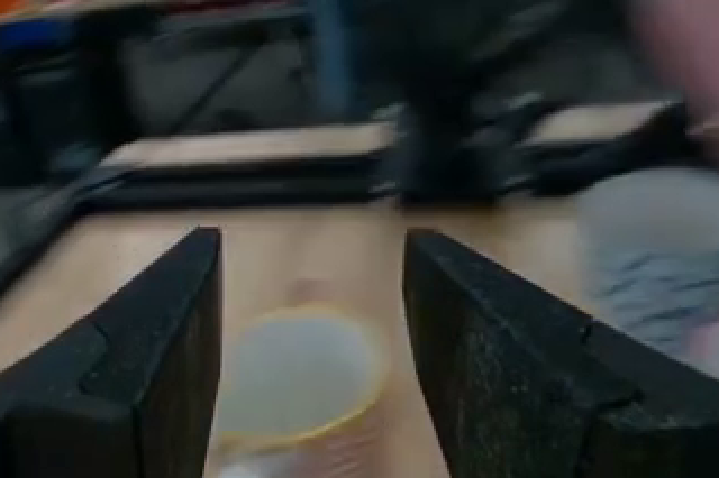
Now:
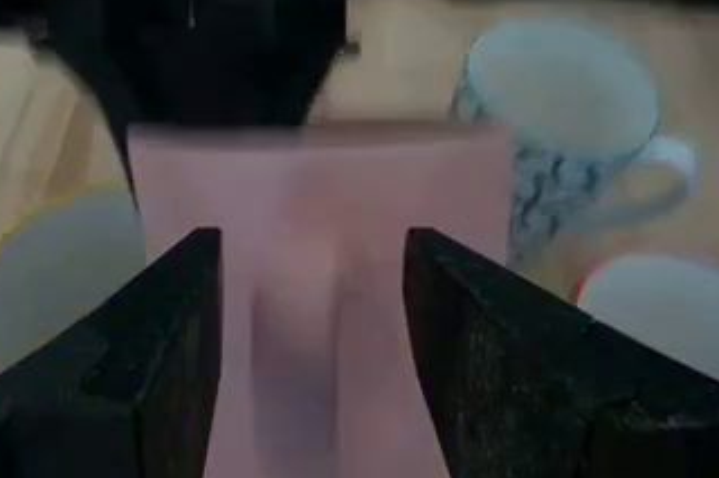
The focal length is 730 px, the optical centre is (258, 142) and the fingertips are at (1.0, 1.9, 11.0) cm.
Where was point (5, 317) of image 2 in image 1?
[245, 413]
